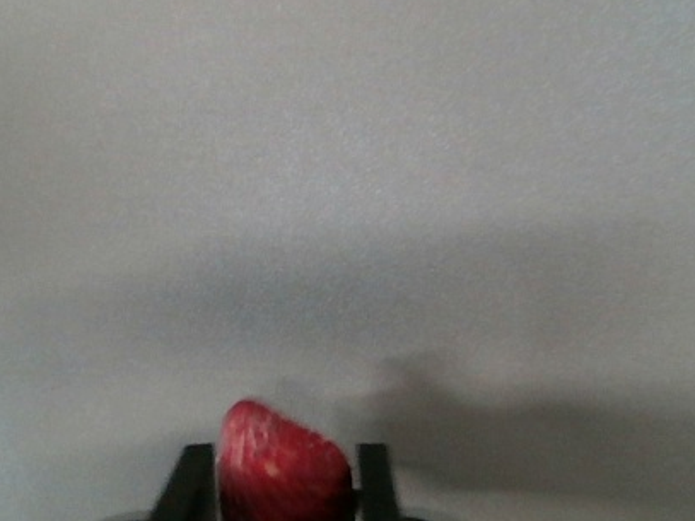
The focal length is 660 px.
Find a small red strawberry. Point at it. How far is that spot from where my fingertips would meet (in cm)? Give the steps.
Where the fingertips would meet: pixel (285, 480), depth ≈ 16.4 cm
Small red strawberry: pixel (284, 475), depth ≈ 14.1 cm
Ahead = object depth - fingertip depth = 14.1 - 16.4 = -2.3 cm
Right of the fingertips ≈ 0.1 cm
Down from the fingertips ≈ -0.9 cm
Distance = √(ahead² + right² + down²) = √((-2.3)² + 0.1² + (-0.9)²) = 2.5 cm
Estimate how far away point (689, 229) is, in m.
0.147
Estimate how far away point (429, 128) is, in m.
0.170
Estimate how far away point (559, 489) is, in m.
0.165
